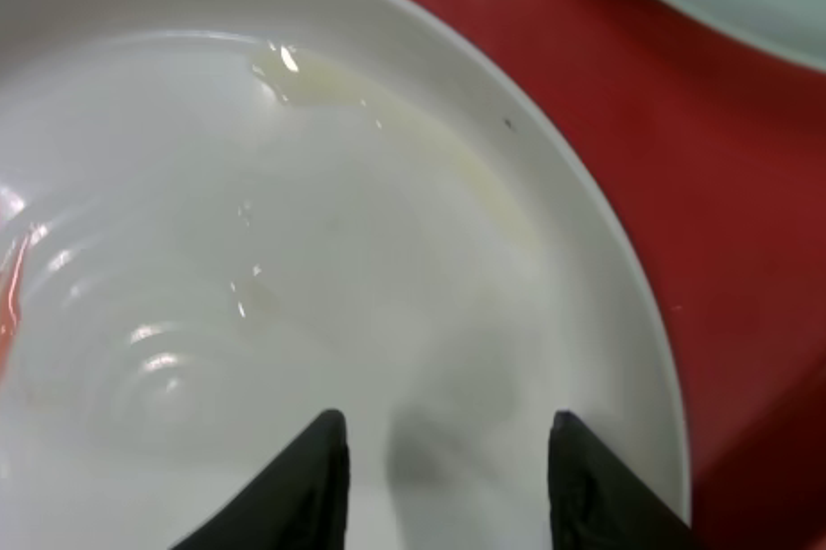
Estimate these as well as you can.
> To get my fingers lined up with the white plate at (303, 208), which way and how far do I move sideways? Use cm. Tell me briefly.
It's 2.7 cm left.
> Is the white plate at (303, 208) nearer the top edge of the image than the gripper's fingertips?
Yes.
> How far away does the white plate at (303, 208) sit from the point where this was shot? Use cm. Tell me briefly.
It's roughly 11.1 cm from the lens.
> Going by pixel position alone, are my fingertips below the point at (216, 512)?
No.
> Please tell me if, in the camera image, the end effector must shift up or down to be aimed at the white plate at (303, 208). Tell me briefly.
Up, in the camera frame.
